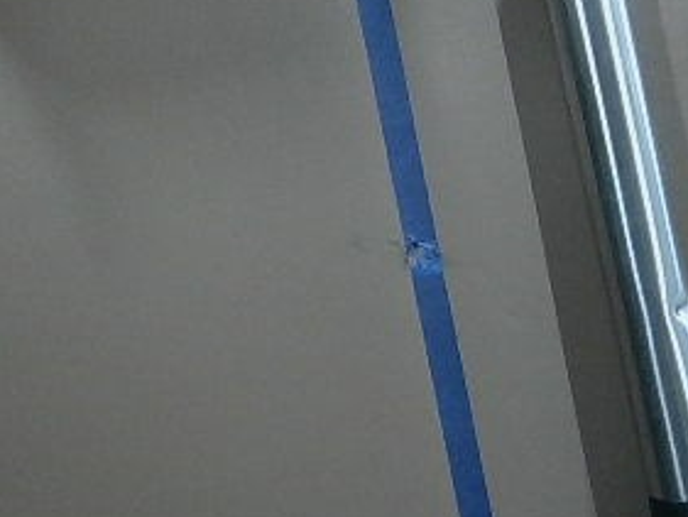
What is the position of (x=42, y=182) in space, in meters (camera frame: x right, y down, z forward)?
(-0.089, -0.023, 0.341)

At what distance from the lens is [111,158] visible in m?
0.340

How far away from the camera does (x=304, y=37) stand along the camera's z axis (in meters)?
0.334

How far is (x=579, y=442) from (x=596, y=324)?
37 mm

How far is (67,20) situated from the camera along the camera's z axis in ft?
1.095

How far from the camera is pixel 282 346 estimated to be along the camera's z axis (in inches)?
13.73

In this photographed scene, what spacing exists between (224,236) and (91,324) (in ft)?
0.156

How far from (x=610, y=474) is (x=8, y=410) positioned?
0.183m

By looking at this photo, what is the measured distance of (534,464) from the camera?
354mm

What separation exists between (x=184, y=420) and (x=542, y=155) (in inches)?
5.28

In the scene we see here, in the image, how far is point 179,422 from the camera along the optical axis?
1.156 feet

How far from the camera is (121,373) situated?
350 millimetres

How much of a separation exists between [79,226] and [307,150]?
0.071 meters

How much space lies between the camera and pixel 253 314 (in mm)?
347

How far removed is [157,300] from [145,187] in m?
0.034

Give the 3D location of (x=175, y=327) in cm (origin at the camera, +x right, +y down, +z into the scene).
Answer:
(-5.1, 2.0, 34.8)

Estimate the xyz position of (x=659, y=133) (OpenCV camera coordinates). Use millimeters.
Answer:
(95, -37, 338)

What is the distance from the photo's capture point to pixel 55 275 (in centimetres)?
34.6
